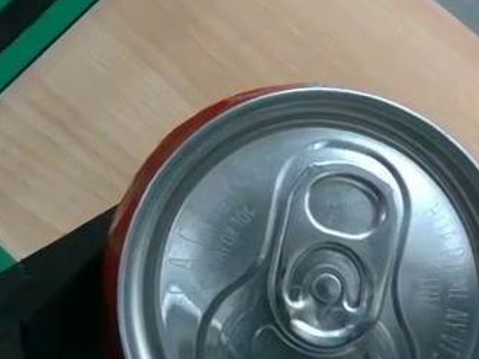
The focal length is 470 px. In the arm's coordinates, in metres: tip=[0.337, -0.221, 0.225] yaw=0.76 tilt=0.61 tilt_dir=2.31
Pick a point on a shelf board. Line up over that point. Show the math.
Shelf board: at (267, 18)
Going straight down, the gripper lands at: (295, 225)
Offset right in the image ≈ -0.002 m
Offset up in the image ≈ 0.093 m
Image right, in the arm's axes = (cos(yaw), sin(yaw)) = (cos(0.76), sin(0.76)) = (0.725, 0.689)
Image up, in the arm's axes = (-sin(yaw), cos(yaw)) = (-0.689, 0.725)
Move = offset right × image right + offset up × image up = -0.002 × (0.725, 0.689) + 0.093 × (-0.689, 0.725) = (-0.066, 0.066) m
New position = tip + move = (0.337, -0.221) + (-0.066, 0.066) = (0.271, -0.155) m
Distance to move = √((-0.066)² + 0.066²) = 0.093 m
Lined up already (within 0.02 m)? 0.093 ≥ 0.02, so no
